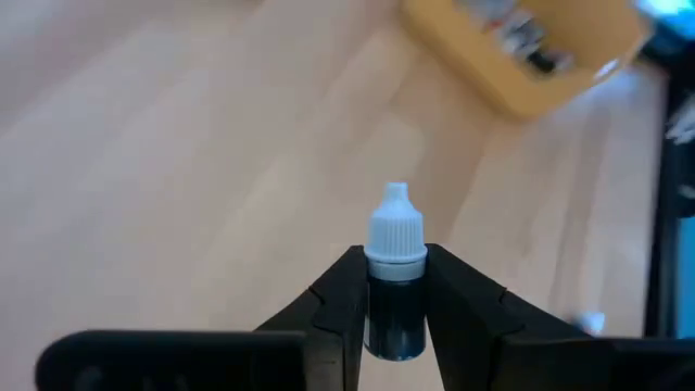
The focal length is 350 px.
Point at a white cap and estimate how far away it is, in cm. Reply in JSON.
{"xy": [394, 249], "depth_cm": 9.2}
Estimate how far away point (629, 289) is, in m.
0.318
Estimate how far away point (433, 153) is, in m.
0.309
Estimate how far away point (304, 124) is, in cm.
28.1
